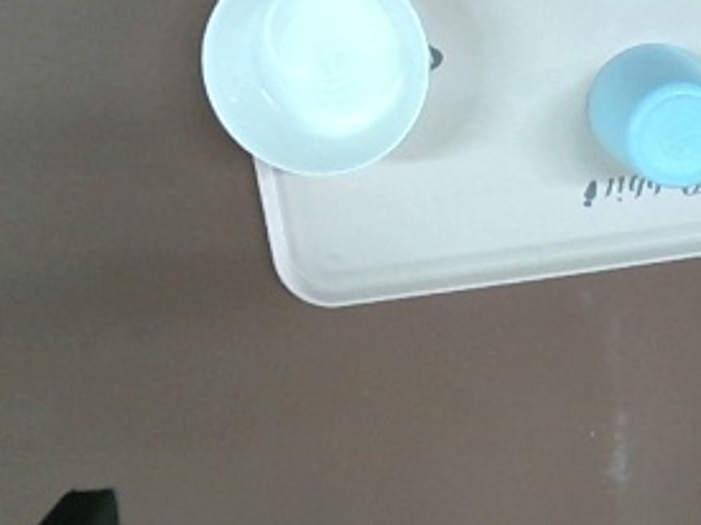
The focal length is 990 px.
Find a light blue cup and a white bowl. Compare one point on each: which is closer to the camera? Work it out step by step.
Light blue cup: at (661, 118), depth ≈ 50.0 cm
White bowl: at (314, 67), depth ≈ 56.2 cm
Comparison: 50.0 < 56.2
Answer: light blue cup
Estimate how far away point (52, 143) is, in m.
0.58
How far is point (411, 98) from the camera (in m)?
0.53
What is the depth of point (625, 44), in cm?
58.0
